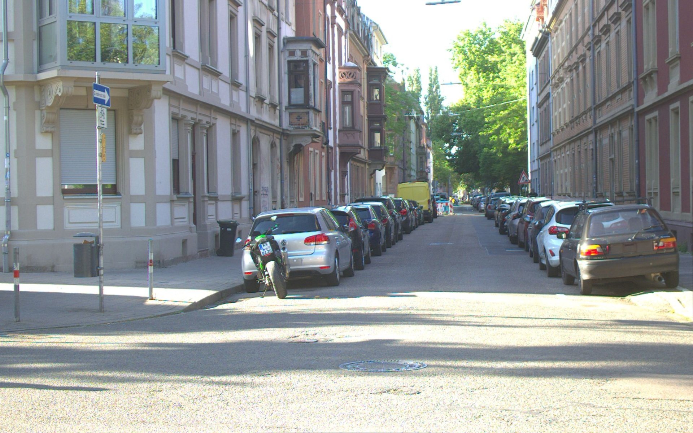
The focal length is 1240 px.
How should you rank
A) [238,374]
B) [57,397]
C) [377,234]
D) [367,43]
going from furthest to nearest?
[367,43], [377,234], [238,374], [57,397]

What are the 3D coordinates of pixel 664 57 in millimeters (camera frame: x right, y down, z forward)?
(9151, -4374, 35333)

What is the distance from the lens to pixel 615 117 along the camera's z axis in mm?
48018

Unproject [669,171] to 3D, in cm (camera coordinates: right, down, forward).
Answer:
(928, -114, 3527)

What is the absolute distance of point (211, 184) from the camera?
31.6 meters

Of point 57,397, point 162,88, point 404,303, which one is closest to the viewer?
point 57,397

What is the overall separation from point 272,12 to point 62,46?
16413mm

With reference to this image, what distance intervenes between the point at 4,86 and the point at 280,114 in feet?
59.5

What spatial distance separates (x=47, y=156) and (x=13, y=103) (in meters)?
1.30

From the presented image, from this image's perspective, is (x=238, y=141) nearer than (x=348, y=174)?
Yes

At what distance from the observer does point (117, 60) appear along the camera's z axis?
2474 cm

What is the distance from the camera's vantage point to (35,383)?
10.7m

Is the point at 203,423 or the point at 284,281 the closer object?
the point at 203,423

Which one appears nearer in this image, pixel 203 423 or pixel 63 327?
pixel 203 423

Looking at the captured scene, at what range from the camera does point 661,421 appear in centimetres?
838

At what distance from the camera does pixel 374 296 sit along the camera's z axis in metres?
20.6

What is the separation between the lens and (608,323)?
52.3 ft

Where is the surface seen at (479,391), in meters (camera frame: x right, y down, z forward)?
(1.06, 1.40, 9.70)

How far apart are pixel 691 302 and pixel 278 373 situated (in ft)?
29.1

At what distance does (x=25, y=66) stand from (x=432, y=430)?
18.9 metres

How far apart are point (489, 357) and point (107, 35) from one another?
1467 cm

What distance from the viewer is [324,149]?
54.8 metres

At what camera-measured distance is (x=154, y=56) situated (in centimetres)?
2504
